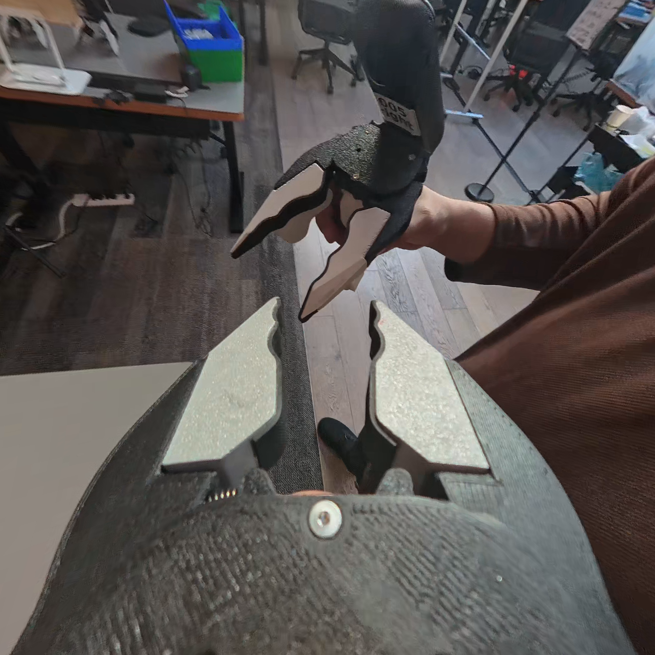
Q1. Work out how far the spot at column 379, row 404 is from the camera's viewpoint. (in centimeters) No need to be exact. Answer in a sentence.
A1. The spot at column 379, row 404 appears at a camera distance of 8cm.

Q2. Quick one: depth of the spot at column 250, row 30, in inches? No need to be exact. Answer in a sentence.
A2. The distance from the camera to the spot at column 250, row 30 is 124in.

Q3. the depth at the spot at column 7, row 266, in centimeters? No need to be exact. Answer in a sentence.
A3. Relative to the camera, the spot at column 7, row 266 sits at a depth of 132cm.

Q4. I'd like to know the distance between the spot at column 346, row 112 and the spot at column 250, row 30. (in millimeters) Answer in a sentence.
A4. The straight-line distance between the spot at column 346, row 112 and the spot at column 250, row 30 is 1816mm.

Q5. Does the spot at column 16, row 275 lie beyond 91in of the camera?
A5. no

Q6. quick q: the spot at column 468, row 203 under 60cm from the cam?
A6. yes

